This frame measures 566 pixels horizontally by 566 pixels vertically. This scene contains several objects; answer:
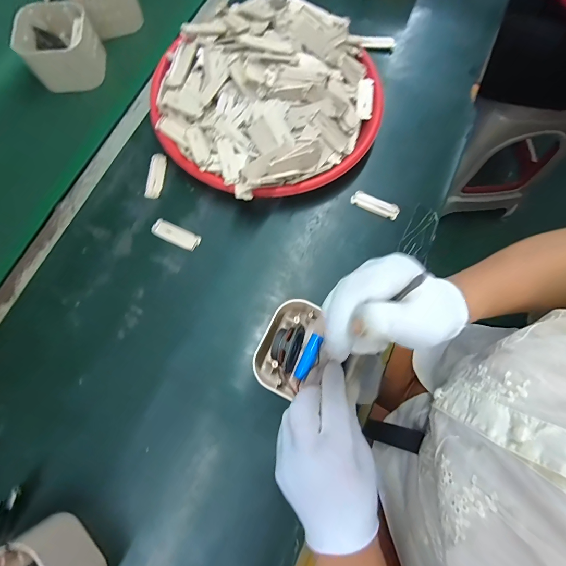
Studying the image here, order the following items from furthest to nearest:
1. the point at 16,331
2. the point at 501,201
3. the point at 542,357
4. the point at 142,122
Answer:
the point at 501,201, the point at 142,122, the point at 16,331, the point at 542,357

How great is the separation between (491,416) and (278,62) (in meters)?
0.389

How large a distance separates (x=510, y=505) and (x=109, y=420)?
343 mm

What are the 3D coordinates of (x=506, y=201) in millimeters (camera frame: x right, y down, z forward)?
(749, -274, 1040)

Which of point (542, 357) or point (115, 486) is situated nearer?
point (542, 357)

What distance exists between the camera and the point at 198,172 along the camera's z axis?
366mm

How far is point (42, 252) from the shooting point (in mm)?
371

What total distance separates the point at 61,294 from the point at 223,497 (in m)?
0.283

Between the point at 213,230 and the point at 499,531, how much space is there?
0.360 m

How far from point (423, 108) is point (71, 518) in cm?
63.6

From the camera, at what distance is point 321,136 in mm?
360

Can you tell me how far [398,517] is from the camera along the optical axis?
35.9 centimetres

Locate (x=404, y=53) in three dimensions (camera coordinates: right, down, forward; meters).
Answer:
(0.181, -0.343, 0.464)

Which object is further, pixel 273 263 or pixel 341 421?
pixel 273 263

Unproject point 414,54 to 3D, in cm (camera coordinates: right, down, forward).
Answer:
(19.5, -33.9, 46.1)

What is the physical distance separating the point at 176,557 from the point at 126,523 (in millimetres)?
58

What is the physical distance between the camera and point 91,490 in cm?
30.2

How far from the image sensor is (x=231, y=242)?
376 mm

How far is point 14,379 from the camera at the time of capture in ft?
1.083

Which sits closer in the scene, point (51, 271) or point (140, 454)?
point (140, 454)

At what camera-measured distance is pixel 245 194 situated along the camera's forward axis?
0.341 metres

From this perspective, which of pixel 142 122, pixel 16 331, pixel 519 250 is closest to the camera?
pixel 519 250

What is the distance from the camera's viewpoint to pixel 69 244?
366 mm
